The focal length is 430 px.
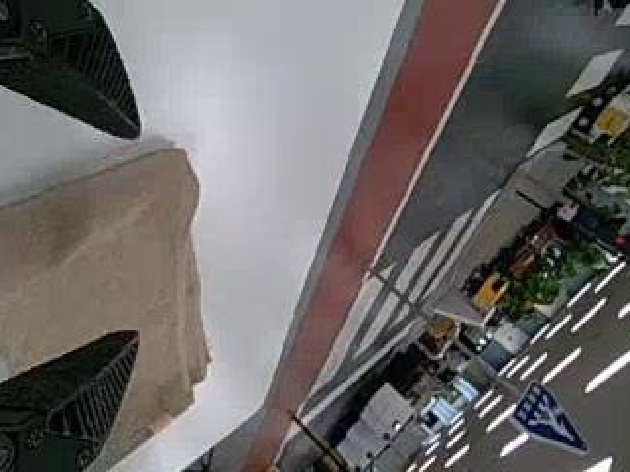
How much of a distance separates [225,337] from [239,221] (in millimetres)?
229

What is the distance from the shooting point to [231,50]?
12.85 inches

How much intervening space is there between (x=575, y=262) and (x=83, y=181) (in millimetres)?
11931

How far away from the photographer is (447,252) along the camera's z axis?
20.388 ft

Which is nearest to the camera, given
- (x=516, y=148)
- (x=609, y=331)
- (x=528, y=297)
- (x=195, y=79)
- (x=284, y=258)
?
(x=195, y=79)

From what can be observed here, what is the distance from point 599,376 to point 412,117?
5.517 m

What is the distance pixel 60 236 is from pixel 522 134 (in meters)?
5.740

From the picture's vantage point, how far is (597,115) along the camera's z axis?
742.1cm

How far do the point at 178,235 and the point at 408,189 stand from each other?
3.142 meters

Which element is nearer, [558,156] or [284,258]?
[284,258]

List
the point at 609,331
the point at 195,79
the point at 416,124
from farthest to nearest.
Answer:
the point at 609,331, the point at 416,124, the point at 195,79

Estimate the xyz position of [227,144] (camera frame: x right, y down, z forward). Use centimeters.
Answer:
(-8.0, -8.4, 38.8)

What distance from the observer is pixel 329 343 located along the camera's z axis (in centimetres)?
457.0

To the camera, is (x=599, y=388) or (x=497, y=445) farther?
(x=497, y=445)

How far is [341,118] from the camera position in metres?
0.489

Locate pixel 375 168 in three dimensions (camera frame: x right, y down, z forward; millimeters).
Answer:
(370, -422, 2659)

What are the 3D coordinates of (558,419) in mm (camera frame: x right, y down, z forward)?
(1671, 1268, 2959)

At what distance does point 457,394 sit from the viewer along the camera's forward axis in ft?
34.040

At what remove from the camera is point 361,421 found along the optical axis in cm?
855.9

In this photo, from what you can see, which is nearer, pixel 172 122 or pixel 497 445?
pixel 172 122

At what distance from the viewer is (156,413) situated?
0.542m

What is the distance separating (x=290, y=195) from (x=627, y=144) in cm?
920.6

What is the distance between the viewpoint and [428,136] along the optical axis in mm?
2996
